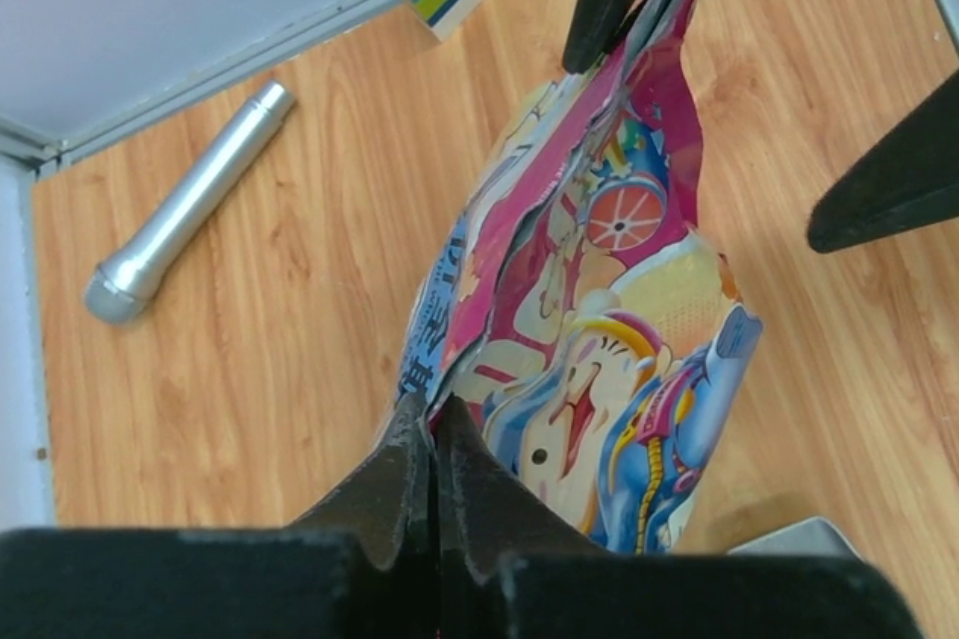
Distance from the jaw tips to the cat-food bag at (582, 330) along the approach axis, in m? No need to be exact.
Around 0.04 m to go.
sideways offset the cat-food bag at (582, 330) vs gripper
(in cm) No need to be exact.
About 4 cm to the right.
